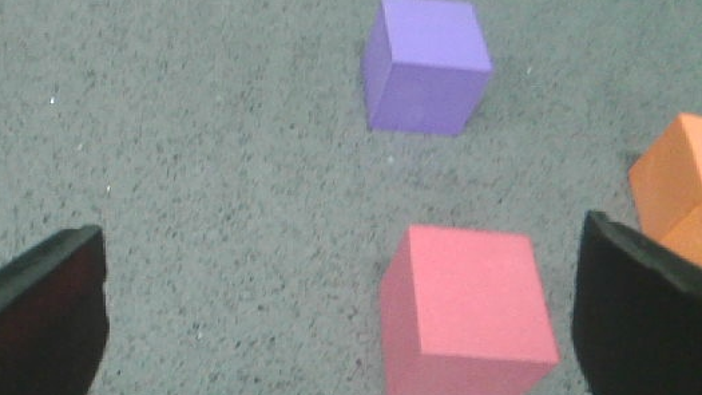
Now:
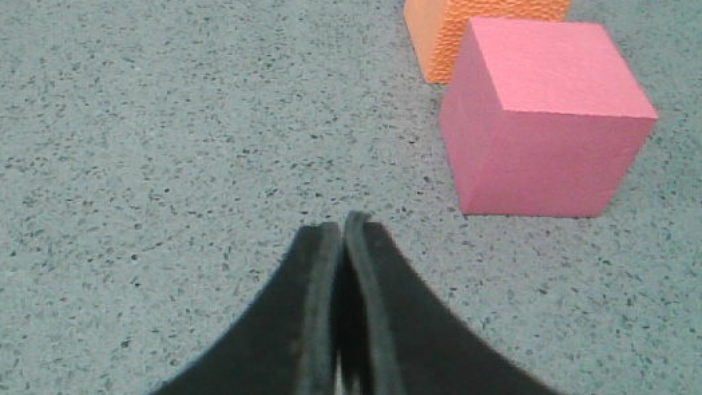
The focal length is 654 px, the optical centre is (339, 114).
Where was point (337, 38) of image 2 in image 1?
[297, 183]
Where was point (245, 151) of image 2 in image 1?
[195, 326]
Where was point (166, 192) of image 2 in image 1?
[118, 373]
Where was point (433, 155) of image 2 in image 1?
[368, 333]
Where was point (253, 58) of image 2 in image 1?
[214, 208]
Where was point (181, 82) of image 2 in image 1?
[143, 237]
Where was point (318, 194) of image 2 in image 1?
[257, 379]
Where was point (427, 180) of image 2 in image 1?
[358, 363]
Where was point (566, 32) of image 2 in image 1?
[494, 250]
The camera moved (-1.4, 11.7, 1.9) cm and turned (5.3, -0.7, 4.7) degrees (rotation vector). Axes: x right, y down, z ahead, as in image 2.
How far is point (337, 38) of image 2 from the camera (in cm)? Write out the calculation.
Same point in image 1: (297, 183)
Lens distortion: small
Without the rotation = (297, 183) rotated by (-5.3, 0.7, -4.7) degrees = (313, 248)
Disparity in y = 248 − 38 = 210 px
Pixels from centre = 248 − 114 = 134 px
Depth = (focal length × move down − pixels from centre × move ahead) / disparity = (654 × 11.7 − 134 × 1.9) / 210 = (7651.8 − 254.6) / 210 = 7397.2 / 210 = 35.2 cm
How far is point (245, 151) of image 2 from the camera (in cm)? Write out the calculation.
Same point in image 1: (195, 326)
Lens distortion: small
Without the rotation = (195, 326) rotated by (-5.3, 0.7, -4.7) degrees = (219, 406)
Disparity in y = 406 − 151 = 255 px
Pixels from centre = 406 − 114 = 292 px
Depth = (focal length × move down − pixels from centre × move ahead) / disparity = (654 × 11.7 − 292 × 1.9) / 255 = (7651.8 − 554.8) / 255 = 7097 / 255 = 27.8 cm
